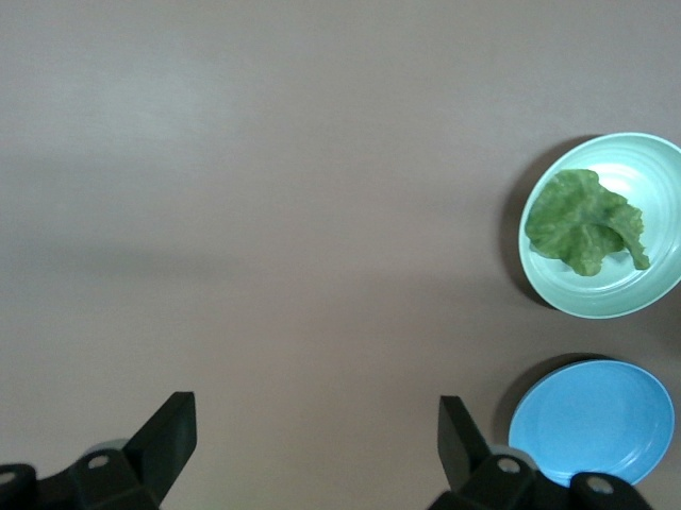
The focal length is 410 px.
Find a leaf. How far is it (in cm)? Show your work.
Pixel: (580, 222)
Edge pixels: (565, 263), (622, 197)
Span in the image = sqrt((622 - 565)^2 + (263 - 197)^2) = 87 px
True span ≈ 8.7 cm
Depth = focal length * true span / span in the image = 410 * 8.7 / 87 = 41.0 cm
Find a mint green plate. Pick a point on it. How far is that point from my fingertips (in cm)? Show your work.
Where the fingertips would meet: pixel (317, 415), depth ≈ 16.4 cm
Mint green plate: pixel (636, 165), depth ≈ 43.2 cm
Ahead = object depth - fingertip depth = 43.2 - 16.4 = 26.8 cm
Right of the fingertips ≈ 32.0 cm
Down from the fingertips ≈ -16.2 cm
Distance = sqrt(ahead^2 + right^2 + down^2) = sqrt(26.8^2 + 32.0^2 + (-16.2)^2) = 44.8 cm
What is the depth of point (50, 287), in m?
0.469
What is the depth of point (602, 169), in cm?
43.6
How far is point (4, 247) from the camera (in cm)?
45.6
